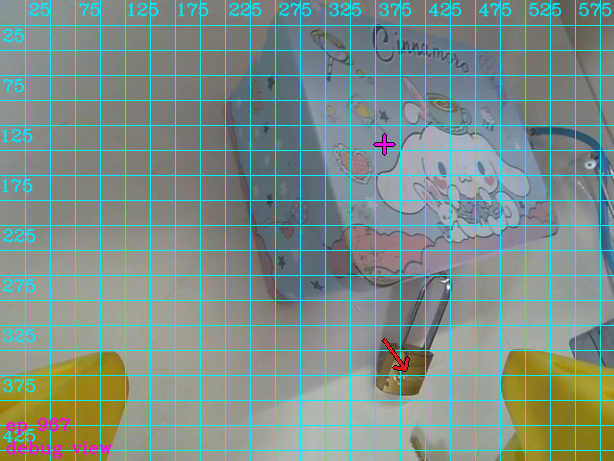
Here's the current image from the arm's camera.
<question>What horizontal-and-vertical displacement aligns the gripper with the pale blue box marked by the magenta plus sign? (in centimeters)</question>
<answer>Shift it 3.1 cm right and 3.4 cm up.</answer>
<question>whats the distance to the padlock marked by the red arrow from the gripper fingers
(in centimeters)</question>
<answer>About 13.3 cm.</answer>
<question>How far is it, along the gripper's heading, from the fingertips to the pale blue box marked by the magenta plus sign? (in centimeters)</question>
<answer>9.5 cm.</answer>
